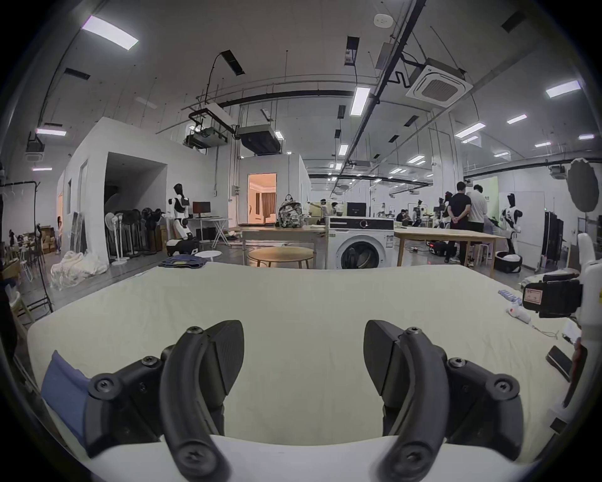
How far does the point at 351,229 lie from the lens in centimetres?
146.5

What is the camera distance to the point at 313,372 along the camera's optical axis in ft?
1.010

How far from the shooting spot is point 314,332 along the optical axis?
0.447 m

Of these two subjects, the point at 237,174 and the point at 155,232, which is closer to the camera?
the point at 155,232

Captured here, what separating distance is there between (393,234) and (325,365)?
141.5cm

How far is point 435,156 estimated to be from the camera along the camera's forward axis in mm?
5052

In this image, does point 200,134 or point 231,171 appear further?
point 231,171

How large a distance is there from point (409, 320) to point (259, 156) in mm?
7064

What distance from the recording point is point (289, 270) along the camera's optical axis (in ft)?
3.247

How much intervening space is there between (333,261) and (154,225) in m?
4.415

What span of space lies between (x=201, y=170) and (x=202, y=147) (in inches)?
36.53

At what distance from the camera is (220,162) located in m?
5.638

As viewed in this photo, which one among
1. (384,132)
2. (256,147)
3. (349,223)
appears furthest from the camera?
(384,132)

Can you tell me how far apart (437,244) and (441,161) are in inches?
152.56

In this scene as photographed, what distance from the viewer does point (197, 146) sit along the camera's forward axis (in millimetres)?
5033

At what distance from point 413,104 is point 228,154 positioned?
7.127 meters

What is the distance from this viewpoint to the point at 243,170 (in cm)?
635.6

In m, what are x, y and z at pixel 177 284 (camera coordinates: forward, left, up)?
(0.655, 0.549, -0.192)

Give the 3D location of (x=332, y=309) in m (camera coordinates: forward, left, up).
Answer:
(0.566, -0.103, -0.229)

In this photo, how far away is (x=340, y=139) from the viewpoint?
838.9 cm

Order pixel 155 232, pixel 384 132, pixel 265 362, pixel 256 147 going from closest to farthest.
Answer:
1. pixel 265 362
2. pixel 155 232
3. pixel 256 147
4. pixel 384 132

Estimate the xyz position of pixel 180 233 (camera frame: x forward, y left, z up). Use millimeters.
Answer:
(3234, 2560, 166)

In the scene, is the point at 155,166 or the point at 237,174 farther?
the point at 237,174
